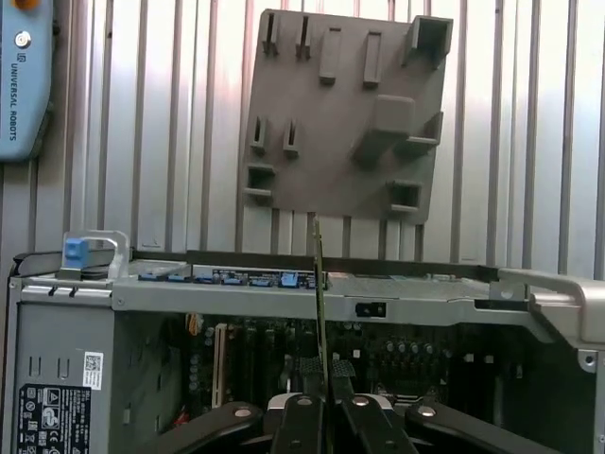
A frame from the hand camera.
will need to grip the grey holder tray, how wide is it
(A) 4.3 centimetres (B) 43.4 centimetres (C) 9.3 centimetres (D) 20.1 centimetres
D
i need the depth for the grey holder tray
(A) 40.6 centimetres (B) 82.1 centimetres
A
